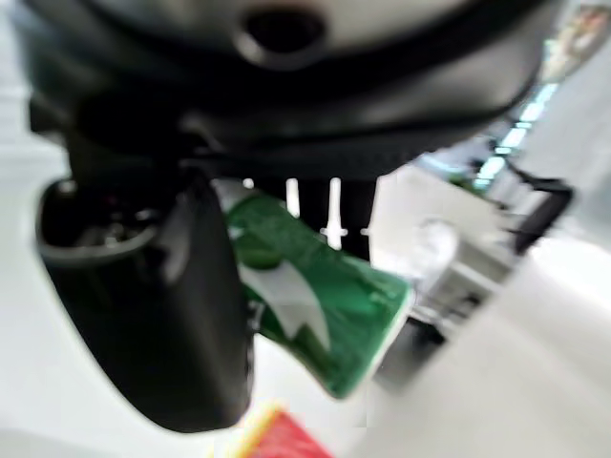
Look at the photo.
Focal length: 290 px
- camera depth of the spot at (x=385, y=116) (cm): 5
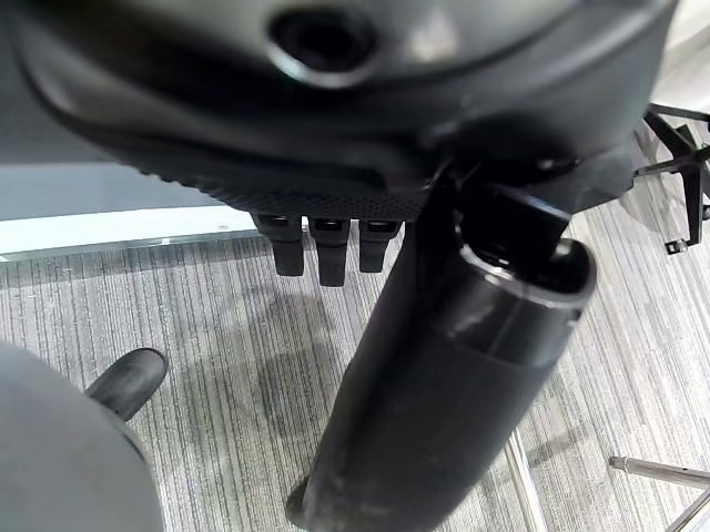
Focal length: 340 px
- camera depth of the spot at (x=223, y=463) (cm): 54
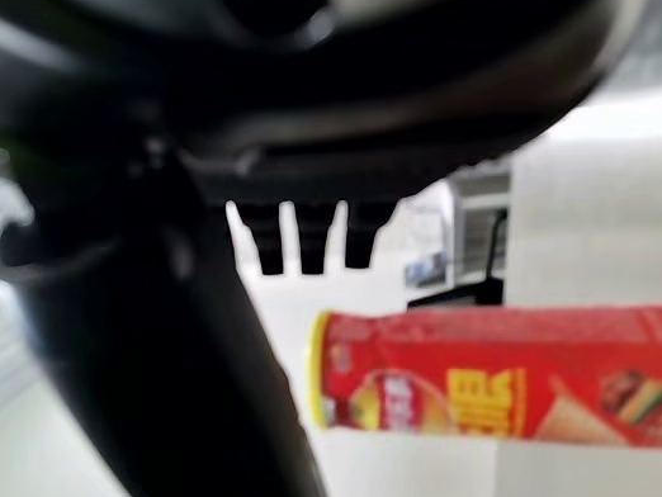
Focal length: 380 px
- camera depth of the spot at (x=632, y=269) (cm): 24
